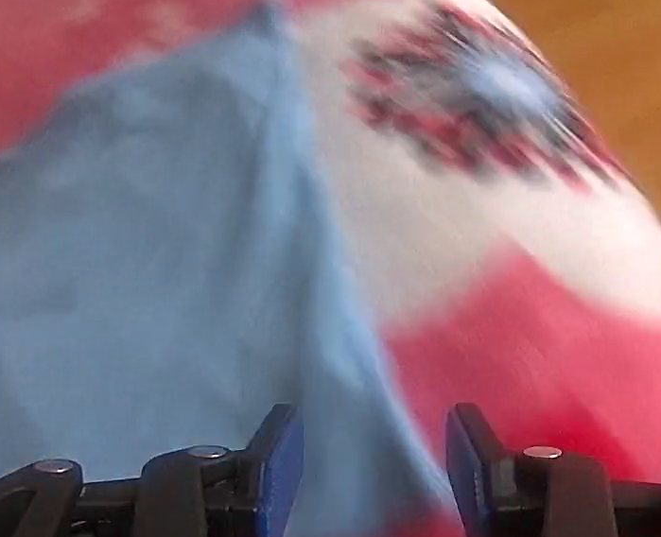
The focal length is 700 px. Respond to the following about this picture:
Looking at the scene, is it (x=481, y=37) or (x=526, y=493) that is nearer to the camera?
(x=526, y=493)

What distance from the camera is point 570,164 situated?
0.833ft

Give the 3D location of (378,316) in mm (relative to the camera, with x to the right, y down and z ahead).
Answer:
(15, 15, 227)

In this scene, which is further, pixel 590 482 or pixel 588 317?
pixel 588 317

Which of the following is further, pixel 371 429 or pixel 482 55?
pixel 482 55

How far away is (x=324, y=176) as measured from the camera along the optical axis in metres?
0.27

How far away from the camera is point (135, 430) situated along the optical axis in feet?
0.78

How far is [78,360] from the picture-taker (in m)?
0.27

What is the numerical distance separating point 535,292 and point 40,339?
20.3cm

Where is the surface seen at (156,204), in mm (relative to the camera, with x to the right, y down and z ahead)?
(-76, -28, 303)

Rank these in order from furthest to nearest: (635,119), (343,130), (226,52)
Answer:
1. (635,119)
2. (226,52)
3. (343,130)

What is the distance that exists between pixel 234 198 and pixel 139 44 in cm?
19.9

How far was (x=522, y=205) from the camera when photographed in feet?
0.78

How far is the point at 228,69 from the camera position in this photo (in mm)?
332

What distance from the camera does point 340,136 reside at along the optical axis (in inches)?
11.24

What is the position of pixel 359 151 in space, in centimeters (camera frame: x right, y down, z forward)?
(1.1, -4.6, 27.7)

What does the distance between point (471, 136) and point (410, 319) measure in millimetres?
83

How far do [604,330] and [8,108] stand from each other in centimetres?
44.1

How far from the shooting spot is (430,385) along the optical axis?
20.6 cm

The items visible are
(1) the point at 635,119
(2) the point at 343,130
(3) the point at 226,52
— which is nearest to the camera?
(2) the point at 343,130

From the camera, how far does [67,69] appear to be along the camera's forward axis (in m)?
0.46

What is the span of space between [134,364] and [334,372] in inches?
3.37

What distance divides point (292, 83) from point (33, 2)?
0.44 metres
